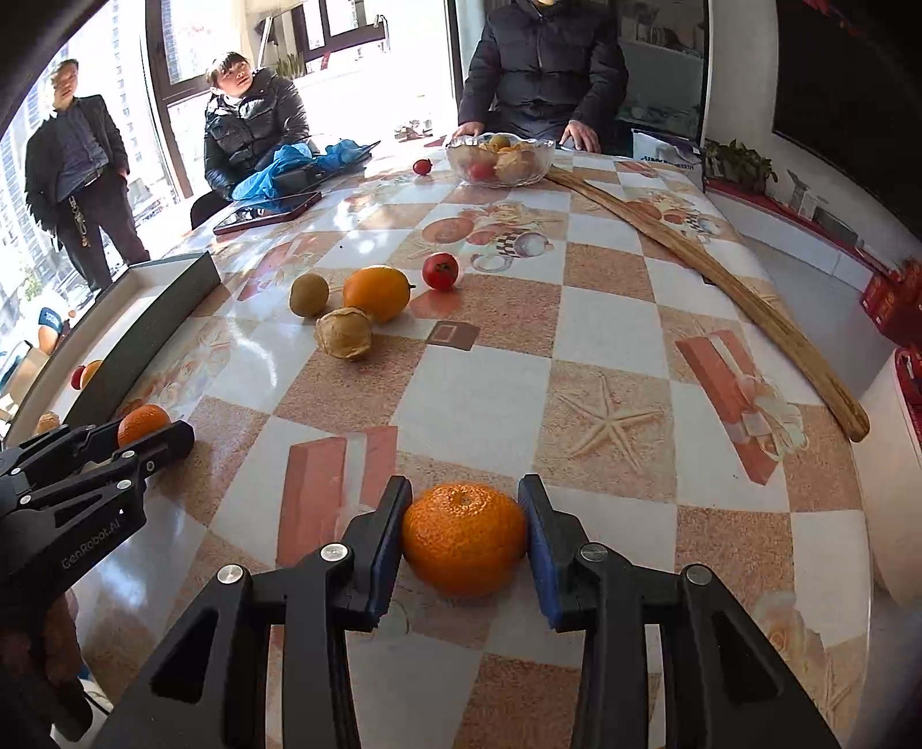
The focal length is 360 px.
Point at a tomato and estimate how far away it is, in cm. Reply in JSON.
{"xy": [439, 269], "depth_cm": 20.1}
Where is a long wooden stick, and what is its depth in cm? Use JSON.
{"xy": [709, 266], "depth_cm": 20.4}
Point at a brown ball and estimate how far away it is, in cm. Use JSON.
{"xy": [309, 297], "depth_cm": 19.2}
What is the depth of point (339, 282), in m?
0.231
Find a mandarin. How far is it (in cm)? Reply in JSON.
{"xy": [465, 534], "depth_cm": 8.6}
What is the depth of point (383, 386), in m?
0.166
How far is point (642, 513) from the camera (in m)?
0.117
